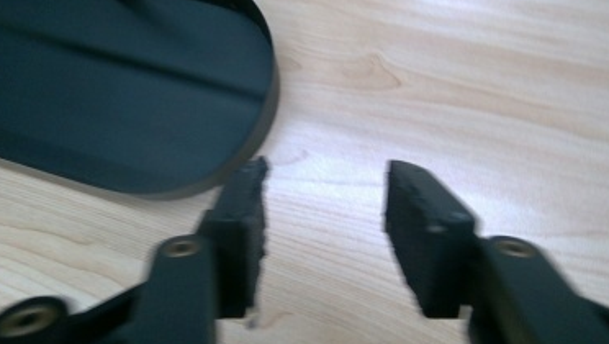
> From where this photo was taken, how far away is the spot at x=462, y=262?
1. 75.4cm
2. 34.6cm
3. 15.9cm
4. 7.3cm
4
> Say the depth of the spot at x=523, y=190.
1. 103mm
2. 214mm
2
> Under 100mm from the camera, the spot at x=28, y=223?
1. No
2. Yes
1
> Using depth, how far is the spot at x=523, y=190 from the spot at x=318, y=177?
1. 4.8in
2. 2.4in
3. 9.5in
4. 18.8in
1
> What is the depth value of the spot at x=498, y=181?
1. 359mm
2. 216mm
2
